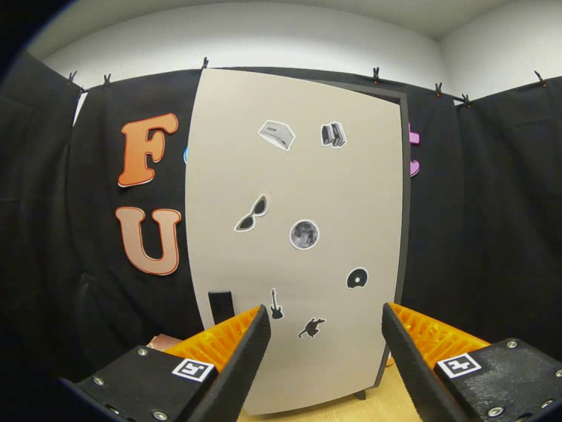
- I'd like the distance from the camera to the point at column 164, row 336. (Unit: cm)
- 75.7 centimeters.
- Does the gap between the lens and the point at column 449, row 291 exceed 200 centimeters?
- No.
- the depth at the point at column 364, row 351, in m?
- 0.407 meters.
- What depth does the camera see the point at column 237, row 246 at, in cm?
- 34.2 centimeters.
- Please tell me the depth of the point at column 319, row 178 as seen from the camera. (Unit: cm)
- 36.6 centimeters.
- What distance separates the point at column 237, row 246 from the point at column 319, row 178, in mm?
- 167 millimeters.
